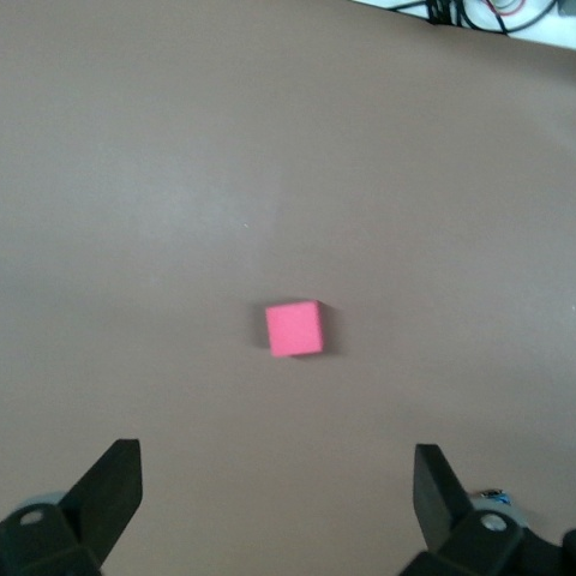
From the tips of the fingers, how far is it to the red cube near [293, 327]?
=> About 39.5 centimeters
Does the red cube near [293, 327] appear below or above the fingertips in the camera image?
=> Above
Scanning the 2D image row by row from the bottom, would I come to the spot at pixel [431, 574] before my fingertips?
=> Yes
